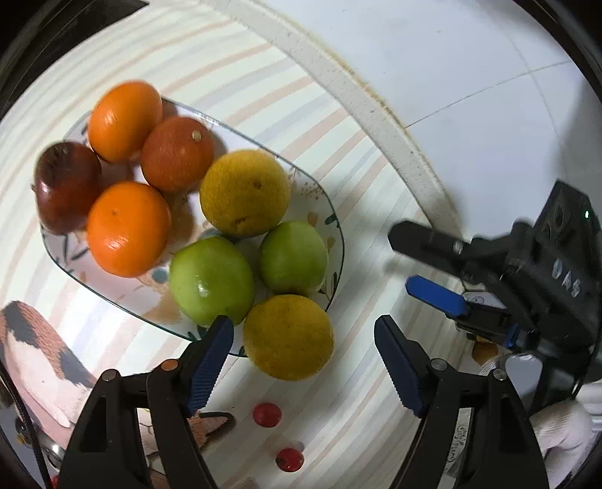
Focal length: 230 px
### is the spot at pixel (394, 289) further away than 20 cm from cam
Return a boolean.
True

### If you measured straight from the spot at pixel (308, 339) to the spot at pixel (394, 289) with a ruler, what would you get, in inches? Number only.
7.3

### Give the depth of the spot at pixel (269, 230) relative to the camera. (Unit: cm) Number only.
15.8

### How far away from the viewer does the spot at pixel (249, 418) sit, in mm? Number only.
180

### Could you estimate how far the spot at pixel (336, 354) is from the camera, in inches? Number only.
9.0

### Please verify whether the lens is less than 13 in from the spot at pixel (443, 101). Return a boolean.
True

